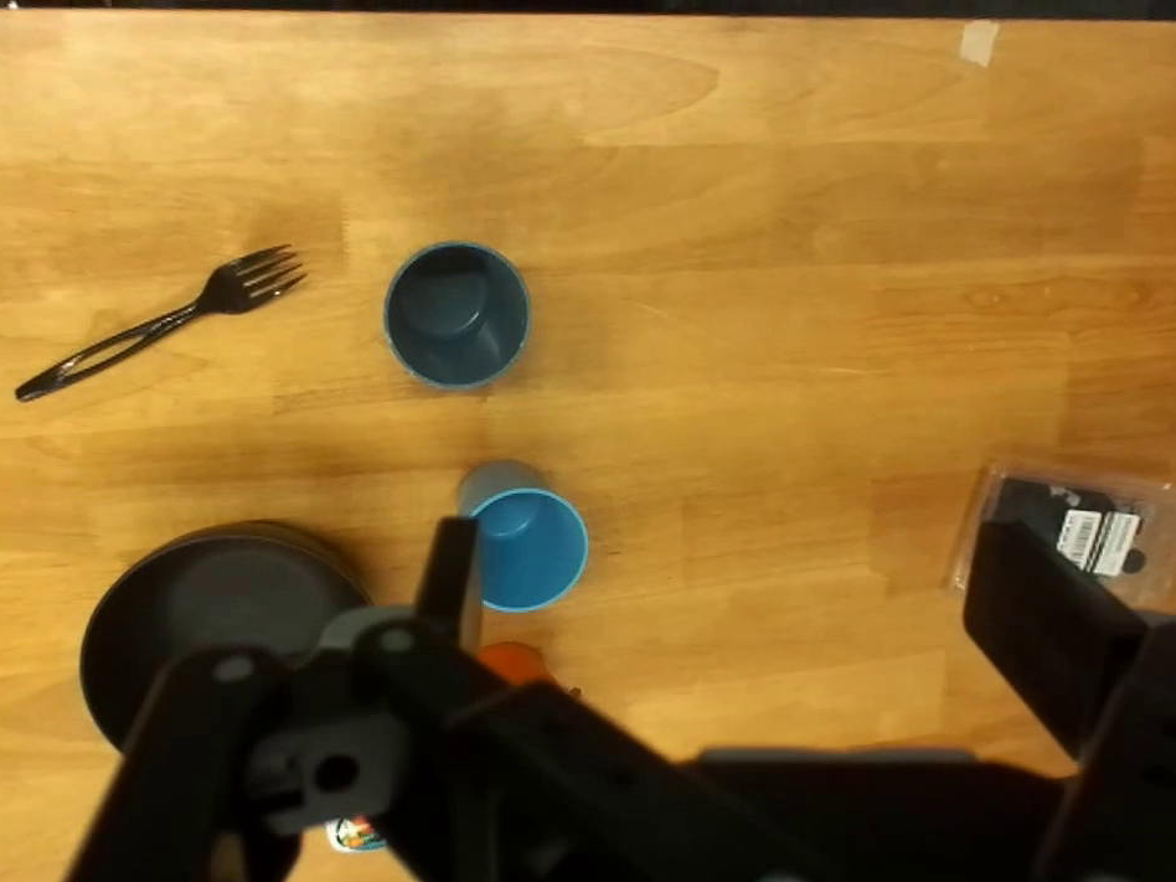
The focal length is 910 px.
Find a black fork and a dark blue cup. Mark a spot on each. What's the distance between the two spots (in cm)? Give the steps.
Black fork: at (231, 292), depth ≈ 51.9 cm
Dark blue cup: at (458, 316), depth ≈ 55.2 cm
Gap in the image plane ≈ 12.6 cm
Depth gap = 55.2 - 51.9 = 3.3 cm
Distance = sqrt(gap in the image plane^2 + depth gap^2) = sqrt(12.6^2 + 3.3^2) = 13.0 cm
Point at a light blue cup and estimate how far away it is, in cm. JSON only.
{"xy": [543, 552], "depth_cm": 56.7}
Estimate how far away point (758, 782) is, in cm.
9.3
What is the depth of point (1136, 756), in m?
0.087
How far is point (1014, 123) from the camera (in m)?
0.591
